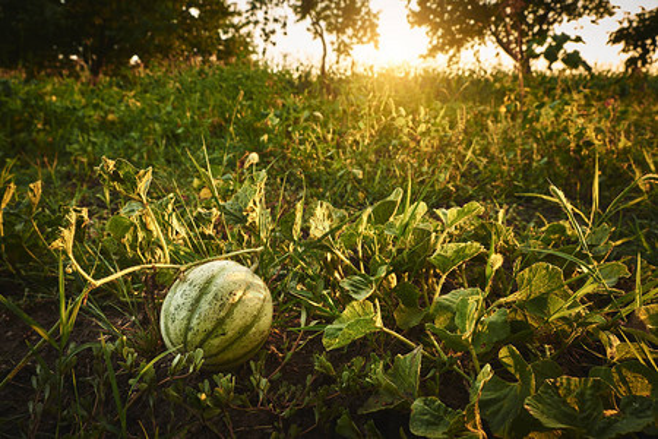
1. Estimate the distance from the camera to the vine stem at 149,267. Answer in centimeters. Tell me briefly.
75.6 cm.
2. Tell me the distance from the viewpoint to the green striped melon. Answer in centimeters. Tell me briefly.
About 77.0 cm.
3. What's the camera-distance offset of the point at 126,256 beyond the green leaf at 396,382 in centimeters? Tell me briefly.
Something like 31.7 cm.
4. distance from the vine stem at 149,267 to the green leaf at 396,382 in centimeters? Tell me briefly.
It comes to 39.9 cm.
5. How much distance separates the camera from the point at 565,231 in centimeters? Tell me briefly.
Around 102.0 cm.
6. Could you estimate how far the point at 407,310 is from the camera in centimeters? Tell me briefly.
It's 84.3 cm away.
